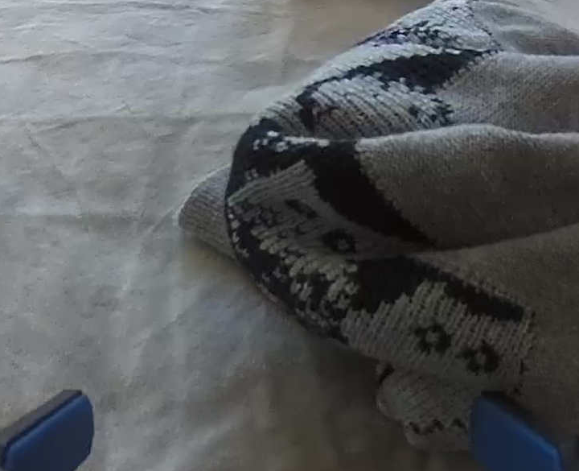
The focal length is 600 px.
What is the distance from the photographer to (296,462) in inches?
6.72

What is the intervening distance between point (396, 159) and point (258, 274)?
5.0 cm

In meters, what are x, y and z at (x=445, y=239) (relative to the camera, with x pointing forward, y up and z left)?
(0.146, -0.001, -0.039)

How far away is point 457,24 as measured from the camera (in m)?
0.213

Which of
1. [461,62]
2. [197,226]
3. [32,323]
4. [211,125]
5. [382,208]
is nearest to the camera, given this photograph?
[382,208]

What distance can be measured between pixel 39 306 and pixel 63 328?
0.014 metres

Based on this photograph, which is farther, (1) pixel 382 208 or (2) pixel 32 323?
(2) pixel 32 323

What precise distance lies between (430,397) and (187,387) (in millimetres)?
76

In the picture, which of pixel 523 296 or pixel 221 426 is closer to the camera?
pixel 523 296

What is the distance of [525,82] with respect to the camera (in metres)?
0.159

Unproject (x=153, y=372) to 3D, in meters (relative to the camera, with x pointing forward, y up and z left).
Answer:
(0.185, -0.043, 0.043)

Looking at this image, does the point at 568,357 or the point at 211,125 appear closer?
the point at 568,357

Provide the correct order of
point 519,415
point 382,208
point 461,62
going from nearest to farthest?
point 519,415, point 382,208, point 461,62

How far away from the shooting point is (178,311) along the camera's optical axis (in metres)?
0.202

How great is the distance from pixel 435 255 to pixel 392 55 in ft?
0.221

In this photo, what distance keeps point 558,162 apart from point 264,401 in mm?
112

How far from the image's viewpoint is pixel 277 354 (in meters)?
0.195

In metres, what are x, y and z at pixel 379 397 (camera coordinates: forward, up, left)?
(0.161, -0.045, -0.025)

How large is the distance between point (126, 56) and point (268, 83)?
0.078m

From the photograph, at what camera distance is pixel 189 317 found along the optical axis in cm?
20.1

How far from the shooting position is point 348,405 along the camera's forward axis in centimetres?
18.6

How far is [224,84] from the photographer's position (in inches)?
11.66

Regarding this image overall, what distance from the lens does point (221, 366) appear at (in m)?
0.189
